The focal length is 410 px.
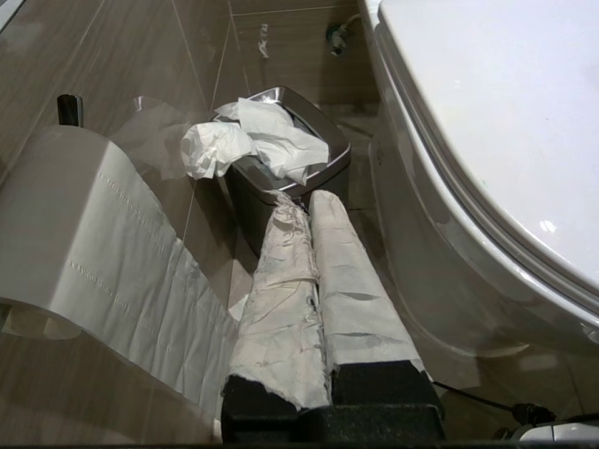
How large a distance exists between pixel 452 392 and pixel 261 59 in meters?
0.856

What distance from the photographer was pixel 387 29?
1.800ft

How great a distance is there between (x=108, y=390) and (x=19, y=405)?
0.408 ft

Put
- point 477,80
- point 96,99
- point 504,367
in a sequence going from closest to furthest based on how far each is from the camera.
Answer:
point 96,99, point 477,80, point 504,367

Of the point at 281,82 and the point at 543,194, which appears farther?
the point at 281,82

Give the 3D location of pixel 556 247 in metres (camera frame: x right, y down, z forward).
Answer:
(0.208, 0.019, 0.345)

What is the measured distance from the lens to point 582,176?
38.2 cm

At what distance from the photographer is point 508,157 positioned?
15.79 inches

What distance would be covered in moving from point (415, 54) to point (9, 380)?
515mm

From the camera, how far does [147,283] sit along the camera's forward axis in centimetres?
26.0

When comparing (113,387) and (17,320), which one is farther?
(113,387)

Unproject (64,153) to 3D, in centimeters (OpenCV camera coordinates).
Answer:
(-12.7, -3.9, 21.0)

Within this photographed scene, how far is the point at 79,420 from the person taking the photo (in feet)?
1.117

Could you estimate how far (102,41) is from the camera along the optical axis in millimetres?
375

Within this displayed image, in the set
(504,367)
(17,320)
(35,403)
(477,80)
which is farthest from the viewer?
(504,367)

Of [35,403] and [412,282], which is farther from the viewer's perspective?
[412,282]

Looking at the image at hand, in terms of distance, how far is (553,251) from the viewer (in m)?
0.343

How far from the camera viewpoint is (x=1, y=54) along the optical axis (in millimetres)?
254

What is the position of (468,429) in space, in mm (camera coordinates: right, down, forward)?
(266, 326, 657)

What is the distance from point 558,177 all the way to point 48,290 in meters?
0.410

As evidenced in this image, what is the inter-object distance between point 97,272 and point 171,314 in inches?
3.82

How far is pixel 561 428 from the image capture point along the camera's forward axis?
0.436 m

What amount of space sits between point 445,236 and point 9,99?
0.408 m
